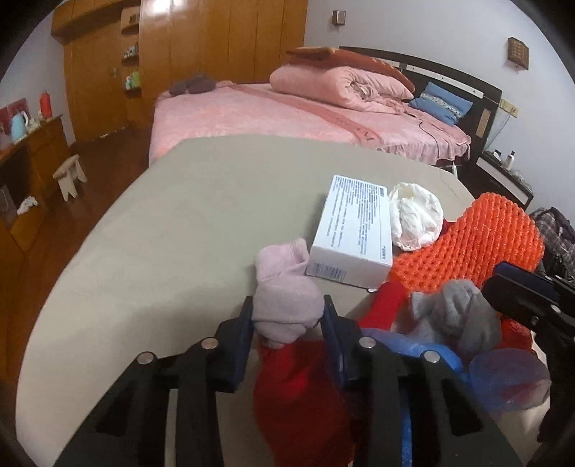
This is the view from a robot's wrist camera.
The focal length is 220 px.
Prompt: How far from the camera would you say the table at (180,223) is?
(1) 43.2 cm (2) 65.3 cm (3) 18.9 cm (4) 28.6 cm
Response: (3) 18.9 cm

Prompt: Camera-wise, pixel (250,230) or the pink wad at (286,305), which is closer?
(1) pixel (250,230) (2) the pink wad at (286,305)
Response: (2) the pink wad at (286,305)

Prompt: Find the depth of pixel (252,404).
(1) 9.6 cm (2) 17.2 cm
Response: (1) 9.6 cm

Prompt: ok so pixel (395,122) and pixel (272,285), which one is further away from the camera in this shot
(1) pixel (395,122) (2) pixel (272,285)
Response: (1) pixel (395,122)

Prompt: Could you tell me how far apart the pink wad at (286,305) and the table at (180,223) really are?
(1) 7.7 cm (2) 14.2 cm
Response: (2) 14.2 cm

